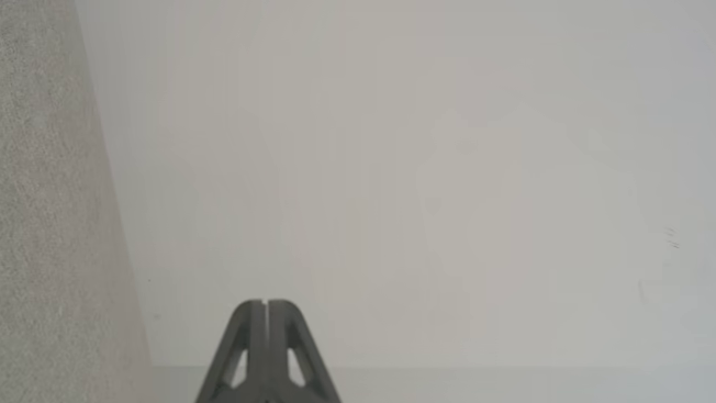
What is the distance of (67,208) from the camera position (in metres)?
0.286

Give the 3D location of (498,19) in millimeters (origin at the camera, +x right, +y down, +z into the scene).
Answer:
(115, -153, 478)

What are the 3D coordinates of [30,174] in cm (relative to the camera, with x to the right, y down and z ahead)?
(-16.0, -1.4, 24.3)

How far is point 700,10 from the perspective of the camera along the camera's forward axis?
1.595ft

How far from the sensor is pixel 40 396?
0.804 ft

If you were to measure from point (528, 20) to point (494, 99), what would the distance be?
0.233 feet

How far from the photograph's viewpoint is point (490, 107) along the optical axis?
1.703 ft

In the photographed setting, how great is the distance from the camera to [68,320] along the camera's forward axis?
282 millimetres

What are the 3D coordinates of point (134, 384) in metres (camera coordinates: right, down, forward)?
(-0.181, 0.149, 0.411)

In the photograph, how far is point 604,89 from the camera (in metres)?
0.519

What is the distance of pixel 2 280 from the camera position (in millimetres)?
213

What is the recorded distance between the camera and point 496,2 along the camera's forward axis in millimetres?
471

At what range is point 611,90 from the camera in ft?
1.705
